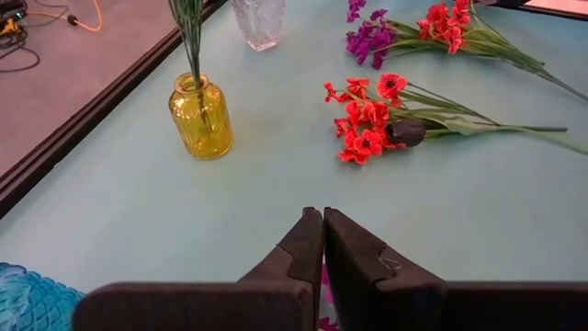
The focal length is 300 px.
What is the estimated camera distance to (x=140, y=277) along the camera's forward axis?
28.9 centimetres

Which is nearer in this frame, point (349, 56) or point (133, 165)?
point (133, 165)

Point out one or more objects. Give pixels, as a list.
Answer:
- clear vase (259, 21)

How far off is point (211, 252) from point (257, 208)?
0.07 m

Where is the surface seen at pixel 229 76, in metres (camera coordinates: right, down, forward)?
(-0.106, -0.144, 0.466)

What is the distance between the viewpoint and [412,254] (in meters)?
0.31

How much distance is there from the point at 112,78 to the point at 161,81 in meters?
1.76

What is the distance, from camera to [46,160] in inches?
13.82

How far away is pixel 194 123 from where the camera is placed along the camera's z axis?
322 millimetres

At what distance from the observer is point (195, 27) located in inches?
10.95

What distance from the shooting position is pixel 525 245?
31.2 centimetres

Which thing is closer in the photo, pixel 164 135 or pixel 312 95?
pixel 164 135

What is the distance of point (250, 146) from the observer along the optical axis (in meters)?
0.39

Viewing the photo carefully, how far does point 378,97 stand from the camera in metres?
0.45

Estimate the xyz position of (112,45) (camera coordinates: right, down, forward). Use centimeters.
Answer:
(-129.7, -86.5, 207.4)

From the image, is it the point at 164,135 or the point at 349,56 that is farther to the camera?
the point at 349,56

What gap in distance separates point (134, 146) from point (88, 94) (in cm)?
179.9

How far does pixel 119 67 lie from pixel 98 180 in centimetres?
195.2
